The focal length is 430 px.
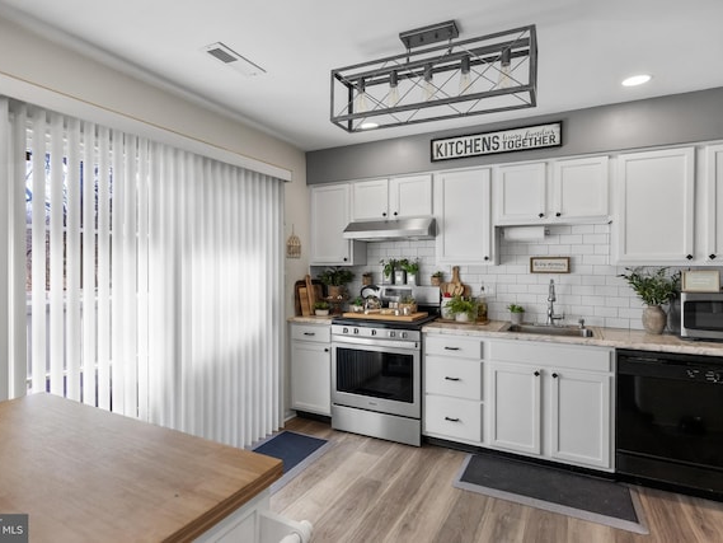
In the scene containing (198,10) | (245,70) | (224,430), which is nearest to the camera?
(198,10)

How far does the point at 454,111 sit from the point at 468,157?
42 centimetres

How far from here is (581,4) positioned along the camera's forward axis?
1.97m

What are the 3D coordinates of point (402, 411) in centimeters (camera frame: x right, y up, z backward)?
(33, -114, -350)

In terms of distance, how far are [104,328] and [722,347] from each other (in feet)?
11.9

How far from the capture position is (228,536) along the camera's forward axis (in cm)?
86

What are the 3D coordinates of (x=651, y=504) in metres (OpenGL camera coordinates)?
(1.76, -1.42, -2.67)

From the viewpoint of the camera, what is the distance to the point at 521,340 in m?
3.13

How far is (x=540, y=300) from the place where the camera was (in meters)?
3.67

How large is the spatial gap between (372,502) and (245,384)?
135 centimetres

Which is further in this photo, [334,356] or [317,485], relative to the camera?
[334,356]

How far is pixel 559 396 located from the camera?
303 centimetres

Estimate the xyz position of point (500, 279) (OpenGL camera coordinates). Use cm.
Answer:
(122, -7, -381)

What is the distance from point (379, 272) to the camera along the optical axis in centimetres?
429

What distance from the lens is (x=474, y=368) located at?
328 centimetres

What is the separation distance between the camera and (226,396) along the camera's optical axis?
125 inches

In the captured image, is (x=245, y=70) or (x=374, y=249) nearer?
(x=245, y=70)

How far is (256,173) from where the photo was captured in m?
3.49

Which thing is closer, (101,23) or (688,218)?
(101,23)

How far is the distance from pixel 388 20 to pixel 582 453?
296 centimetres

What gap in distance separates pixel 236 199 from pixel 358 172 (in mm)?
1265

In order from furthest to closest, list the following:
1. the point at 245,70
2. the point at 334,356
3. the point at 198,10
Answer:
the point at 334,356 → the point at 245,70 → the point at 198,10

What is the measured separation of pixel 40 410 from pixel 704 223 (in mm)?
3721
